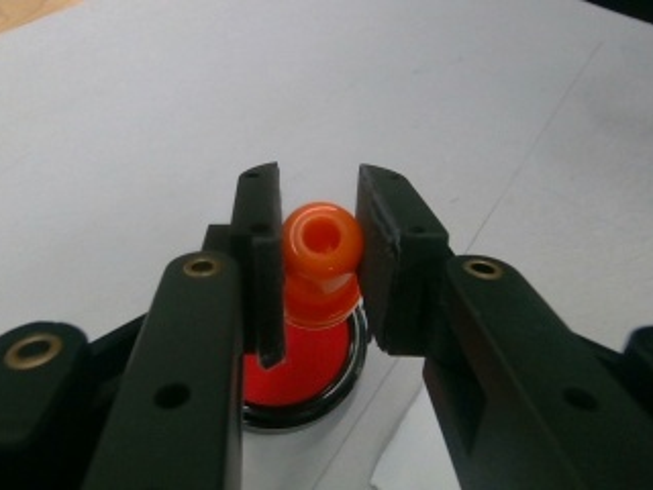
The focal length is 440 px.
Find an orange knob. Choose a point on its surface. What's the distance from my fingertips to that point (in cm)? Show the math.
Where the fingertips would meet: pixel (307, 226), depth ≈ 10.8 cm
Orange knob: pixel (321, 243), depth ≈ 10.2 cm
Forward = object depth - fingertip depth = 10.2 - 10.8 = -0.6 cm
Right of the fingertips ≈ 0.3 cm
Down from the fingertips ≈ 0.4 cm
Total distance = sqrt(forward^2 + right^2 + down^2) = sqrt((-0.6)^2 + 0.3^2 + 0.4^2) = 0.8 cm
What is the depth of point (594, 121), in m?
0.274
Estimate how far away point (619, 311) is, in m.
0.194
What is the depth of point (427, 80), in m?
0.283
